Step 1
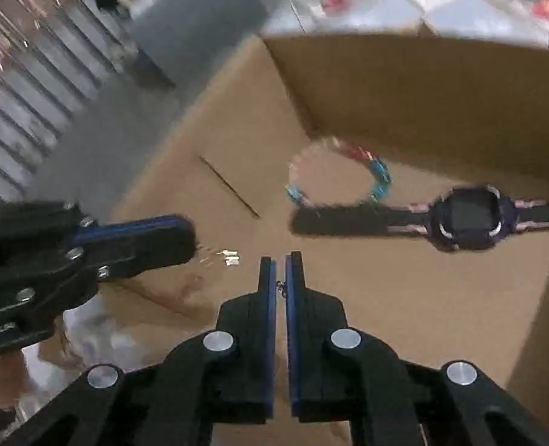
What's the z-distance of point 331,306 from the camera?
3.9 in
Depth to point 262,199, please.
12.4 in
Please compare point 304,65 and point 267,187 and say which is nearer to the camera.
point 304,65
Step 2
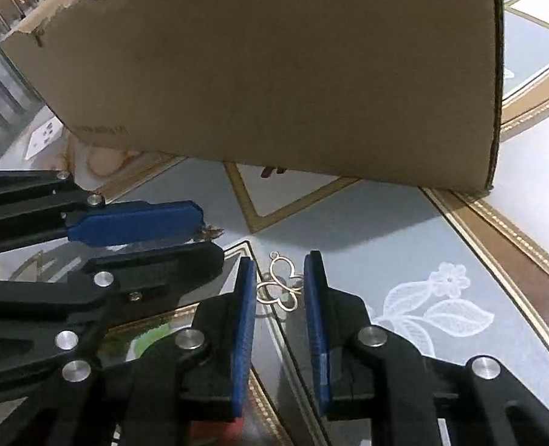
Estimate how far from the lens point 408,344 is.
3.2 in
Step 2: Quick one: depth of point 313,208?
6.3 in
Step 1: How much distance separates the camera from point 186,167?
10.1 in
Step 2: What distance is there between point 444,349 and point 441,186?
2.5 in
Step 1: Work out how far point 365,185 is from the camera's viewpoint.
11.2 in
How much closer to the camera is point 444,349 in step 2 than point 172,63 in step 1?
52.7 in
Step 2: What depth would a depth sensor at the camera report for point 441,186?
5.4 in
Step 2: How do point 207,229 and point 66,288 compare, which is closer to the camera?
point 66,288
